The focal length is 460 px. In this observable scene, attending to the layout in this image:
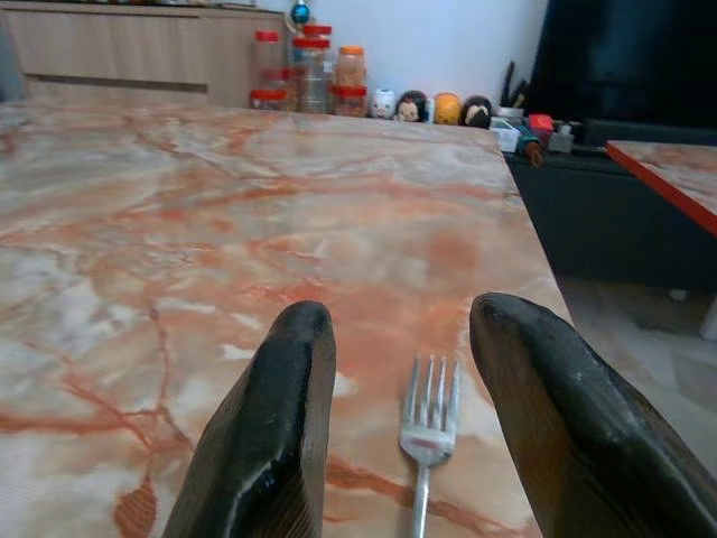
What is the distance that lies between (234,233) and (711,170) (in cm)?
65.1

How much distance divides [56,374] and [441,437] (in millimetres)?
191

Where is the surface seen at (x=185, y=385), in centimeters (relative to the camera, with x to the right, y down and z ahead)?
(-8.5, 5.9, 22.5)

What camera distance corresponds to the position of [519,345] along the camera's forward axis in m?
0.077

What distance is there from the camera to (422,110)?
59.03 inches

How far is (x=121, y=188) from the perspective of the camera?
1.504ft

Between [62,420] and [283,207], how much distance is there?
26.7cm

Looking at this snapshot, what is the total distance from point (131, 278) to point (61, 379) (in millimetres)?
97

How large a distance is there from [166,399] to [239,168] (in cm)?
36.2

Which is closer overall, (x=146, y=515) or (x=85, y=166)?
(x=146, y=515)

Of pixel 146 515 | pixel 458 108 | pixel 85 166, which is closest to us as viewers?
pixel 146 515

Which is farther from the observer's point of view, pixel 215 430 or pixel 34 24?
pixel 34 24

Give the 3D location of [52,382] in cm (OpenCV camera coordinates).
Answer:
(-15.0, 5.7, 22.3)

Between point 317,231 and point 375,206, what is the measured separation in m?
0.081

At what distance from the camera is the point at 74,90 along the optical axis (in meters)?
1.222

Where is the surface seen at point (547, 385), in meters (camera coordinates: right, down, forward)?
(0.028, 0.018, 0.068)

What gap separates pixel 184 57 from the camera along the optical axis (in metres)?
1.123

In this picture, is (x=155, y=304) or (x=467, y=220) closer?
(x=155, y=304)

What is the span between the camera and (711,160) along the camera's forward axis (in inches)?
26.60

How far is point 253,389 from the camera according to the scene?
0.066 meters

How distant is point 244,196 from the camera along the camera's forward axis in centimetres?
45.0

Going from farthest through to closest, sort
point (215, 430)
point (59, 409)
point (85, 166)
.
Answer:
point (85, 166) > point (59, 409) > point (215, 430)

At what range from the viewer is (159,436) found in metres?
0.198
